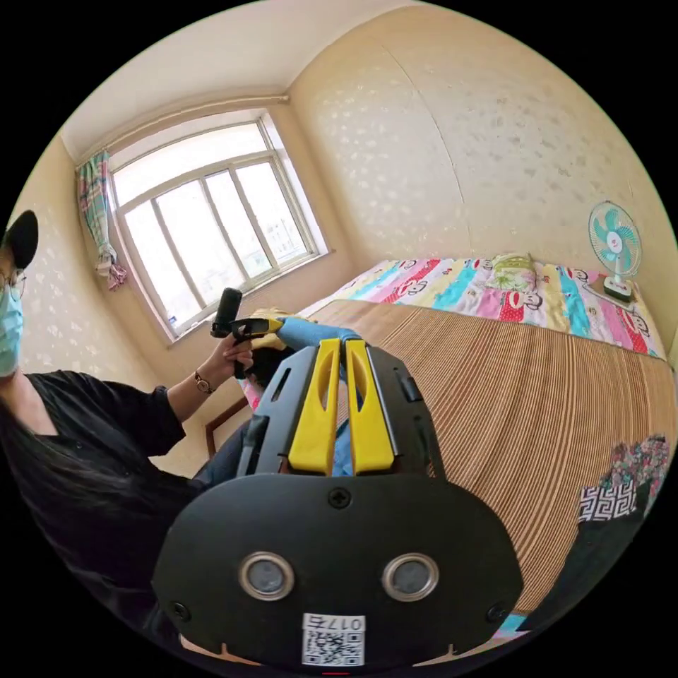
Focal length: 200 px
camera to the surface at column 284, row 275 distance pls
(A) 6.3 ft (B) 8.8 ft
A

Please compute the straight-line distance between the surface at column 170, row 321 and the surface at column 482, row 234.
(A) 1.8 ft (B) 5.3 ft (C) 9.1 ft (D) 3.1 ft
C

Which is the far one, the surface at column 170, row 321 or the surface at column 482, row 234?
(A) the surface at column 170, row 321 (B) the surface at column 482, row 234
A

